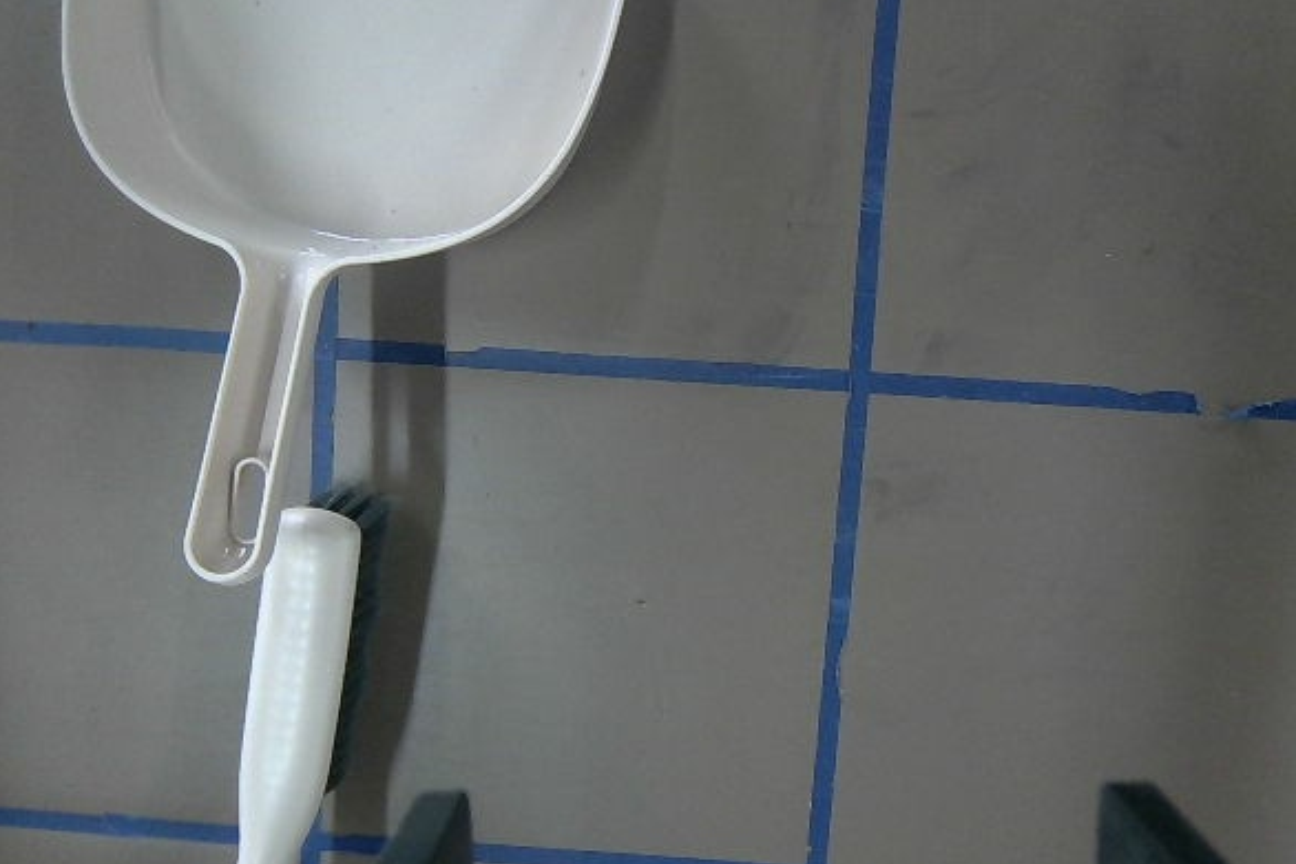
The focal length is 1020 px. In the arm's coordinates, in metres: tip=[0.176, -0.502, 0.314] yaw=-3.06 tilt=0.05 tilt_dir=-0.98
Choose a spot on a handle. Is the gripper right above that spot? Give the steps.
Handle: pixel (228, 540)
Where the gripper would land: (751, 534)
Gap right in the picture ≈ -0.213 m
Gap up in the picture ≈ 0.009 m
Picture right, in the arm's axes = (cos(yaw), sin(yaw)) = (cos(-3.06), sin(-3.06)) = (-0.997, -0.082)
Picture up, in the arm's axes = (-sin(yaw), cos(yaw)) = (0.082, -0.997)
Move = gap right × picture right + gap up × picture up = -0.213 × (-0.997, -0.082) + 0.009 × (0.082, -0.997) = (0.213, 0.008) m
Goal = tip + move = (0.176, -0.502) + (0.213, 0.008) = (0.389, -0.494) m
Distance to move = √(0.213² + 0.008²) = 0.213 m
Lined up (within 0.02 m)? 0.213 ≥ 0.02, so no
